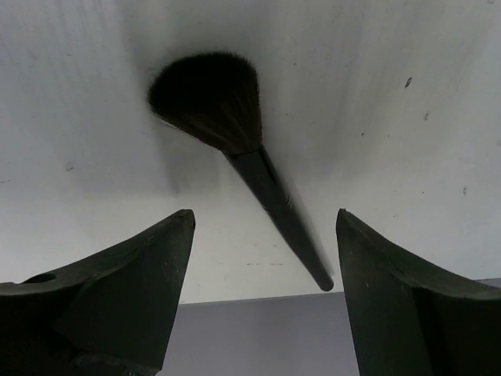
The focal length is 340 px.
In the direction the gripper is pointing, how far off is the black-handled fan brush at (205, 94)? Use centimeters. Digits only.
1.2
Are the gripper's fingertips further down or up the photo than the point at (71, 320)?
up
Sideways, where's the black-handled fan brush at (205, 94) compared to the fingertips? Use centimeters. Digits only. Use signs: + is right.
-1.8
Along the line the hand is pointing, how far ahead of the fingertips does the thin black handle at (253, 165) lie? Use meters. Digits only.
0.010
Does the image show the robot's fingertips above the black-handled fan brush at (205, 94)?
no
